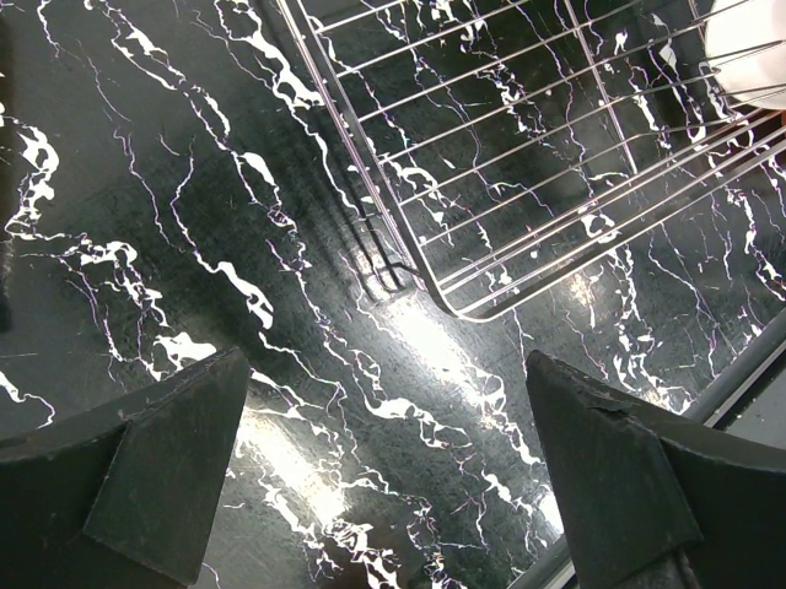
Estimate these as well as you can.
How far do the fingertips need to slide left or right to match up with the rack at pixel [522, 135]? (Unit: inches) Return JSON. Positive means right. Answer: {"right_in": 3.8}
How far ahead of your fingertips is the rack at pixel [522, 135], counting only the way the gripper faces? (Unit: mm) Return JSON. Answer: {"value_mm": 249}
